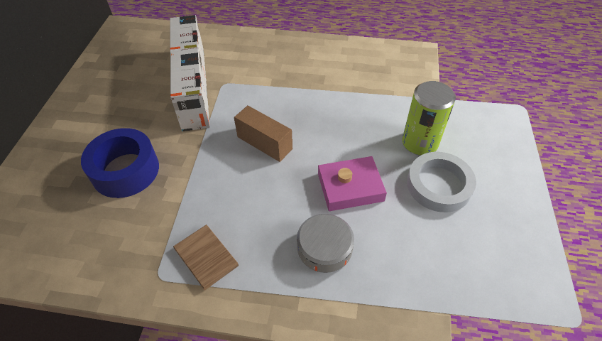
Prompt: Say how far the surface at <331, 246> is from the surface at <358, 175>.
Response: 146 millimetres

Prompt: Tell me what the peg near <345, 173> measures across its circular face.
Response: 23 millimetres

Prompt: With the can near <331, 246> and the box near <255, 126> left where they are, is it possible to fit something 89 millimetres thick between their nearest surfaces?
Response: yes

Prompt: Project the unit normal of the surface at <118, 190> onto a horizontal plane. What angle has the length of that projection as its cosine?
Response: 0 degrees

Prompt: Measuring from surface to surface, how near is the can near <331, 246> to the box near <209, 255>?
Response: 91 millimetres

